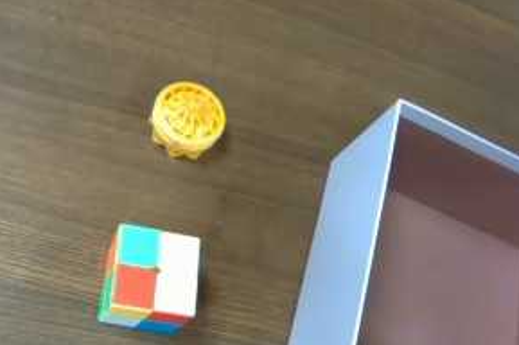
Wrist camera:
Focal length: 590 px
Input: If the robot turns its camera a little to the right, does the multicoloured puzzle cube at pixel (151,263) move toward the middle of the view?
Output: no
Input: Sweeping upward from the bottom border of the picture, would the round yellow spoked toy be reached before the multicoloured puzzle cube at pixel (151,263)?
Output: no
Input: After applying np.flipud to the image, which would appear higher, the round yellow spoked toy or the multicoloured puzzle cube at pixel (151,263)?
Output: the multicoloured puzzle cube
